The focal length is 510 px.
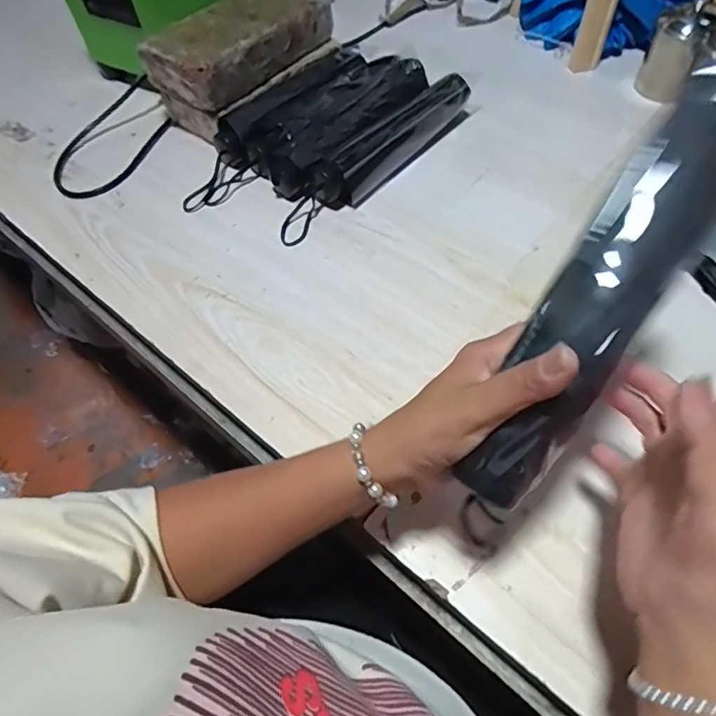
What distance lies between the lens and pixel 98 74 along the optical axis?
73.9 cm

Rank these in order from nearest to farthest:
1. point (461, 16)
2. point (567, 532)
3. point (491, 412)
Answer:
1. point (491, 412)
2. point (567, 532)
3. point (461, 16)

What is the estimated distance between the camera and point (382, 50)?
675 millimetres

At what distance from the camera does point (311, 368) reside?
0.451 meters

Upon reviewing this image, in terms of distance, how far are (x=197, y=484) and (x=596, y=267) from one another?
0.863 ft

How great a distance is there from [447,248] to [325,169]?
157mm

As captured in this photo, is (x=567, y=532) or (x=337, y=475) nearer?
(x=337, y=475)

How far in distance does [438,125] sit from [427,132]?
1.9cm

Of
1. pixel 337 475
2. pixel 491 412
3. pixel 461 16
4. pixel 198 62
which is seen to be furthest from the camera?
pixel 461 16

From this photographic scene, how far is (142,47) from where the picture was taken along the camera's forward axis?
0.597m

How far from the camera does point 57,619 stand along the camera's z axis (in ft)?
0.657

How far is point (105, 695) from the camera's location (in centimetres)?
17.7

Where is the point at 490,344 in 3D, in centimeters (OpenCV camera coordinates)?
(7.6, -0.7, 28.7)

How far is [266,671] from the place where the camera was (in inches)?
9.02

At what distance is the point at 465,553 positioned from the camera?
14.01 inches

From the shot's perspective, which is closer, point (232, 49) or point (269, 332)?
point (269, 332)

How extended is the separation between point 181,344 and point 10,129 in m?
0.458

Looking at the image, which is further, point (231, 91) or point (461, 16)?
point (461, 16)

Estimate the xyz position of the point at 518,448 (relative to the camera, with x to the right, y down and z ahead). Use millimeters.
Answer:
(81, 45, 252)

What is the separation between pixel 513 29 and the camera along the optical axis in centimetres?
76.0

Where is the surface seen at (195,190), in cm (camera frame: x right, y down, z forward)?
(-18.5, -19.2, 58.7)

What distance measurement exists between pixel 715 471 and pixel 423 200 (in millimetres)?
435

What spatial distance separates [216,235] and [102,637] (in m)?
0.424
